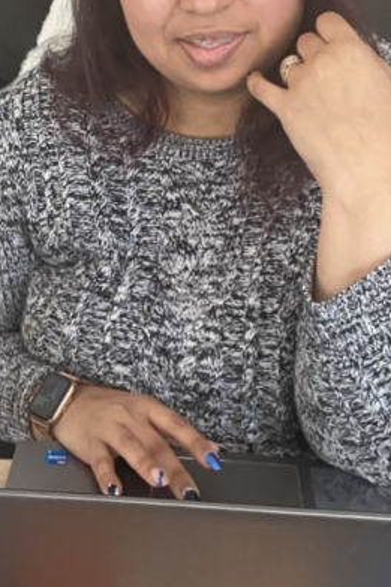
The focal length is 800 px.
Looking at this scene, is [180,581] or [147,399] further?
[147,399]

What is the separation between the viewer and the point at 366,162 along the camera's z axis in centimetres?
71

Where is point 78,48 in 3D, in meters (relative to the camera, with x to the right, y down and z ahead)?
(-0.14, -0.30, 0.97)

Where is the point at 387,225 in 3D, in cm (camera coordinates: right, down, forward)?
(17, -6, 70)

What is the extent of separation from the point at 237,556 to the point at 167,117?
0.59 metres

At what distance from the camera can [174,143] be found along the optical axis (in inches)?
36.8

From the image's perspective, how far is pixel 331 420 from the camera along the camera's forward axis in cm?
80

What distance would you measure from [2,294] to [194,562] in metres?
0.60

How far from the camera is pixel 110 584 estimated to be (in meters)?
0.53

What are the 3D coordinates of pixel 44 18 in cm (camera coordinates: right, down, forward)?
(-30, -54, 154)

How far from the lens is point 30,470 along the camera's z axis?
0.80 metres

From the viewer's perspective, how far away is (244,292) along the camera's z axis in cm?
91

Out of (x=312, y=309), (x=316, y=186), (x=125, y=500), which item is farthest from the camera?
(x=316, y=186)

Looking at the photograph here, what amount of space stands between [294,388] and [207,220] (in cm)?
22

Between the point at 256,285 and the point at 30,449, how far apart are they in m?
0.30

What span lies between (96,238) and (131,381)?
0.17 metres

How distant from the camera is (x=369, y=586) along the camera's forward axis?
505mm

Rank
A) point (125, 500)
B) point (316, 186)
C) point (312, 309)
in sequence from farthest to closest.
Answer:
1. point (316, 186)
2. point (312, 309)
3. point (125, 500)

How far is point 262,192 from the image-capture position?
2.97 feet

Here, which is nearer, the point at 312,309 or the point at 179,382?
the point at 312,309

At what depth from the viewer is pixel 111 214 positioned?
0.95m

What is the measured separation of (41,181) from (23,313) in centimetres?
20

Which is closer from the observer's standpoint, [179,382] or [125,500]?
[125,500]
